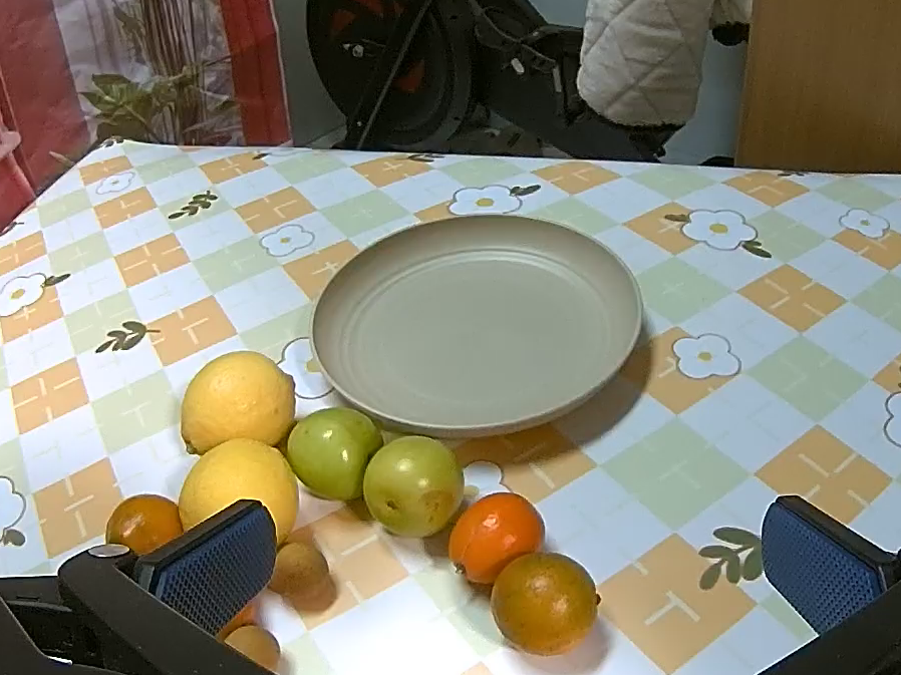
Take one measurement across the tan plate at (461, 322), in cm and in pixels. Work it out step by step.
True size: about 19.6 cm
Edge pixels: (311, 333), (641, 316)
Apparent size = sqrt((641 - 311)^2 + (333 - 316)^2) = 330 px
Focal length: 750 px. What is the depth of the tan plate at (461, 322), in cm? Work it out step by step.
Depth = focal length * true size / apparent size = 750 * 19.6 / 330 = 44.5 cm
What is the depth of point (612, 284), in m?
0.47
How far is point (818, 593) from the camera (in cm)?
10.8
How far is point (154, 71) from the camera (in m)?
1.06
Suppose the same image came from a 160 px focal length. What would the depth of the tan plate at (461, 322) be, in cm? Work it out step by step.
Depth = focal length * true size / apparent size = 160 * 19.6 / 330 = 9.5 cm
